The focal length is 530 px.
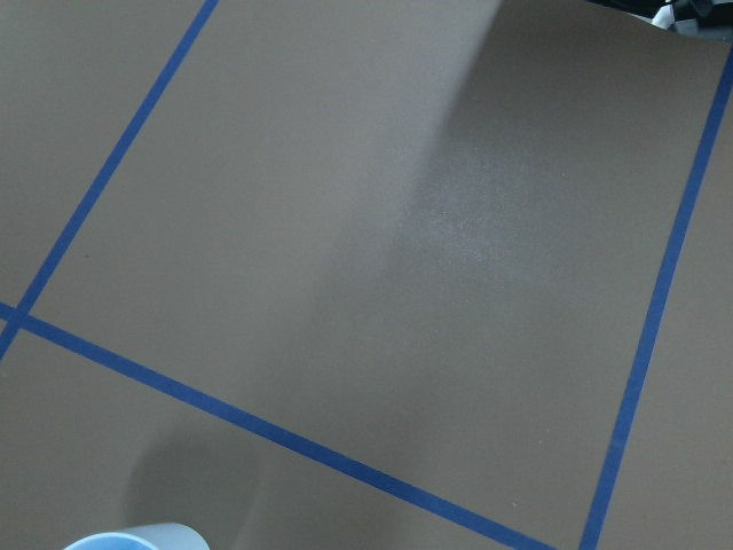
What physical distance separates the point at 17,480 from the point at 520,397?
32.5 cm

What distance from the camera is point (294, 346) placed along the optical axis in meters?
0.354

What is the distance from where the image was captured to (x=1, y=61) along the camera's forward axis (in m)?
0.410

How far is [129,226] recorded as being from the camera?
1.232 ft

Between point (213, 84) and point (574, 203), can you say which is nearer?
point (574, 203)

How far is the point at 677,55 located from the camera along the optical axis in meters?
0.411

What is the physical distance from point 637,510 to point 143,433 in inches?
12.45

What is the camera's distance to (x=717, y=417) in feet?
1.129

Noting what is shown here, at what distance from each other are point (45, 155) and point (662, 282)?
452 millimetres

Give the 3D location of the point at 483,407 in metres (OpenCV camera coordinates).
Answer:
(0.076, 0.088, 0.345)

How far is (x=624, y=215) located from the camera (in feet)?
1.238

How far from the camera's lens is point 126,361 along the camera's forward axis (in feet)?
1.153

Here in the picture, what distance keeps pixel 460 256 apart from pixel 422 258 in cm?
2.7

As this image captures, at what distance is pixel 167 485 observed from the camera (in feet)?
1.089

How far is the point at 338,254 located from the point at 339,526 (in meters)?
0.175

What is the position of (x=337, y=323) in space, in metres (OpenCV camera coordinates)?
(-0.020, 0.034, 0.358)

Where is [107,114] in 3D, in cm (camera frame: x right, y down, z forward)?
(-19.6, -12.0, 39.8)

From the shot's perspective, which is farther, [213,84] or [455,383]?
[213,84]

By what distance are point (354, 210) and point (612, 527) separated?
264 mm

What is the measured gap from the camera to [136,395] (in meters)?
0.346

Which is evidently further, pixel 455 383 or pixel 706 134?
pixel 706 134
